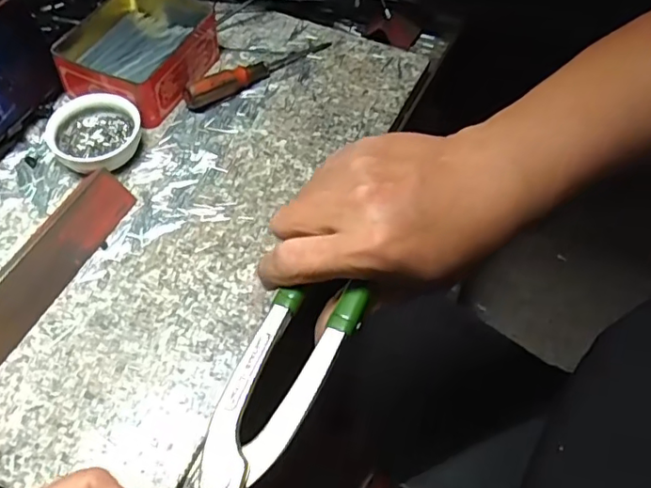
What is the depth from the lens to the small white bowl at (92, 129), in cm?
44.8
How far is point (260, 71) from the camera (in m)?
0.491
